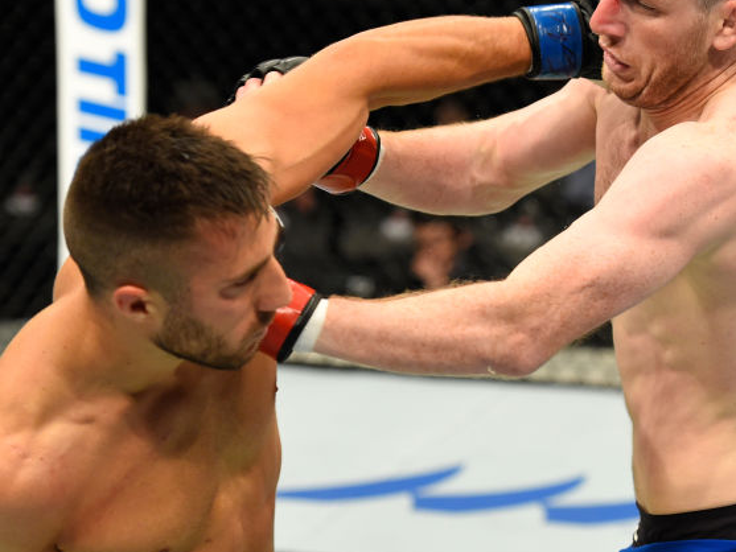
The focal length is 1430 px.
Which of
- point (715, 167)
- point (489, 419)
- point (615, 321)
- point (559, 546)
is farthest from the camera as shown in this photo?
point (489, 419)

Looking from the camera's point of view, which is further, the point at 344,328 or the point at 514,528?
the point at 514,528

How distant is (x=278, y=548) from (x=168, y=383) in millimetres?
1795

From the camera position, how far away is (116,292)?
4.39 ft

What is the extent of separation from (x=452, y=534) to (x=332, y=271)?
219cm

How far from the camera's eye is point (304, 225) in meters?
5.46

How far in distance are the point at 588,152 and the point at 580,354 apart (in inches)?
112

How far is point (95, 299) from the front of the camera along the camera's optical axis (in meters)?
1.37

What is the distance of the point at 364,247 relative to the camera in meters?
5.48

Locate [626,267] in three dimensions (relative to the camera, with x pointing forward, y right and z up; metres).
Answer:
(1.48, 0.27, 0.01)

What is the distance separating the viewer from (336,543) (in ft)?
10.6

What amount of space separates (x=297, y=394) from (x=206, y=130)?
10.3 ft

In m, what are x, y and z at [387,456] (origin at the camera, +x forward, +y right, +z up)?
(3.82, 0.05, -0.48)

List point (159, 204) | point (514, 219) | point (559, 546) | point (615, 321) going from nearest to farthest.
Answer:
point (159, 204) → point (615, 321) → point (559, 546) → point (514, 219)

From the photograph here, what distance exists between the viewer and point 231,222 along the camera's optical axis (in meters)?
1.29

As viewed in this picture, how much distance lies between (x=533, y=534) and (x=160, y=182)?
2.18m

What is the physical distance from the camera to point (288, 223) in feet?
17.9

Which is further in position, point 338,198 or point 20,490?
point 338,198

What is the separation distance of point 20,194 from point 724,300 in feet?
16.0

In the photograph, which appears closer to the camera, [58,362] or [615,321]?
[58,362]

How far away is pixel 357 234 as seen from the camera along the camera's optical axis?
218 inches

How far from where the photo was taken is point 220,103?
20.8 ft

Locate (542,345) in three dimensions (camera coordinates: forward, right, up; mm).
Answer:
(1508, 184, -73)
